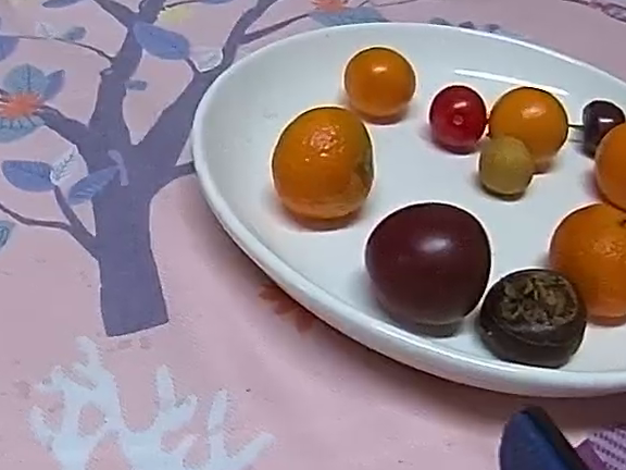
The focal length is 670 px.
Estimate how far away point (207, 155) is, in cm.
25.1
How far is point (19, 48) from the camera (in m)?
0.395
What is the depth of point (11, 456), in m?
0.189
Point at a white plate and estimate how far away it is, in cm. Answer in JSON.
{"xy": [264, 89], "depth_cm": 31.7}
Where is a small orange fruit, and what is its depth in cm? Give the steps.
Position in the image: (318, 163)
Opposite edges: (322, 107), (322, 220)
Apparent size = 220 - 107 = 113 px
Real size ≈ 4.2 cm
Depth = focal length * real size / apparent size = 670 * 4.2 / 113 = 24.9 cm
